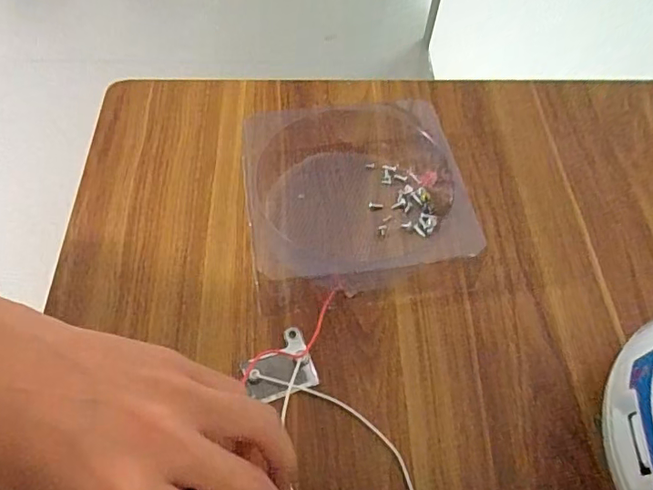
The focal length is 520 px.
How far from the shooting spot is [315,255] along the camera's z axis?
407 mm

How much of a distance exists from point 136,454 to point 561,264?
34.6 centimetres

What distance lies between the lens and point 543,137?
0.477m

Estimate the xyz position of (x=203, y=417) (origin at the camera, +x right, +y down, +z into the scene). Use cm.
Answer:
(-5.3, 7.5, 22.4)

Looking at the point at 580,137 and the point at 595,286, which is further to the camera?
the point at 580,137

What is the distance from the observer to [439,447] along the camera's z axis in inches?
13.40

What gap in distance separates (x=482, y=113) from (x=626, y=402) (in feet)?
0.964

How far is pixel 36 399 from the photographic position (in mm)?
205

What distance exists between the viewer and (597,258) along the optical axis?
1.375 feet

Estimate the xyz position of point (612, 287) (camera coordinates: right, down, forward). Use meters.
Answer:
(0.223, 0.033, 0.403)

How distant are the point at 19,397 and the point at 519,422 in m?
0.298

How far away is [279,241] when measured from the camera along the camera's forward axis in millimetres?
412

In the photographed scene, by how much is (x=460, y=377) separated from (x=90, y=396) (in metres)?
0.246

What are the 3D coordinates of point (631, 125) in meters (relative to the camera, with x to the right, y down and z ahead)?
(0.295, -0.116, 0.498)

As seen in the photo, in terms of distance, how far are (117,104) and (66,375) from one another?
0.350 meters

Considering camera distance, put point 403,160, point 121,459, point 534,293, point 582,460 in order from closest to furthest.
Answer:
point 121,459, point 582,460, point 534,293, point 403,160

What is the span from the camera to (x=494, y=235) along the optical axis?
1.400 ft

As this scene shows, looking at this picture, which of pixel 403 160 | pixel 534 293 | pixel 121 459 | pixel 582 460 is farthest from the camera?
pixel 403 160

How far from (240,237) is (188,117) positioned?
0.146 meters

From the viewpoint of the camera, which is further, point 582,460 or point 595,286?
point 595,286

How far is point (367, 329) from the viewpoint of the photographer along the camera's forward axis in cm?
38.0

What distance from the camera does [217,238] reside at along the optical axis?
0.415 m
